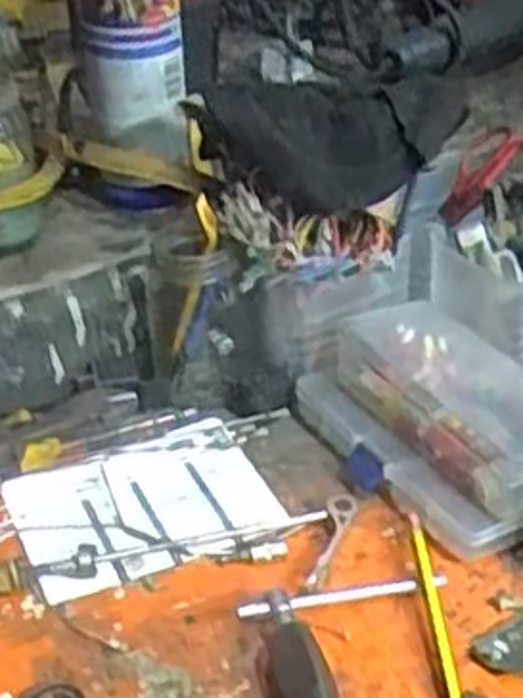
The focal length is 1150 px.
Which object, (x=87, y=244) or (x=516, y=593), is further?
(x=87, y=244)

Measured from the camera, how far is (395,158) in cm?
68.0

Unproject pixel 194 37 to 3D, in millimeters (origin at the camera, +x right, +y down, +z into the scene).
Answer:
(-56, -260, 976)

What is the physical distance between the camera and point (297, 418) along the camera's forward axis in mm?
720

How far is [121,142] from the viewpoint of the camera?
0.763 meters

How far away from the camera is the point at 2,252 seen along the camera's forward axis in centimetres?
75.5

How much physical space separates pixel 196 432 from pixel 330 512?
112 millimetres

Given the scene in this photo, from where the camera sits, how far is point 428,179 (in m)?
0.807

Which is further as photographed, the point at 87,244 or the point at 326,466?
the point at 87,244

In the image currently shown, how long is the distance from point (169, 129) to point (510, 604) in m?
0.370

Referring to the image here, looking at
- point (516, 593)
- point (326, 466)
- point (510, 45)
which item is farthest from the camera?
point (510, 45)

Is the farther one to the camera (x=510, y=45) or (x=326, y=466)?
(x=510, y=45)

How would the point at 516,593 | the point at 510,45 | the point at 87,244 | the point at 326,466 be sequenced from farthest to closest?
the point at 510,45
the point at 87,244
the point at 326,466
the point at 516,593

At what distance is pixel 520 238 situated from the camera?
73.5 cm

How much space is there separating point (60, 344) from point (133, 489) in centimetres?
11.9

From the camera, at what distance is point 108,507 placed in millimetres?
656

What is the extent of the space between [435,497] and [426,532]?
2.1 cm

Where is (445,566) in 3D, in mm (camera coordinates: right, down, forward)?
(97, 115, 602)

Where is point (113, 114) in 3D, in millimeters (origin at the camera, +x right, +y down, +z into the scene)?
(-98, -156, 773)

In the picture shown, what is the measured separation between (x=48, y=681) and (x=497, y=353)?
309mm

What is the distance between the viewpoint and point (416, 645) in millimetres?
558

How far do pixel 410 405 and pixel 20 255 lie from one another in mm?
270

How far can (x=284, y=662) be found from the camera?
0.538m
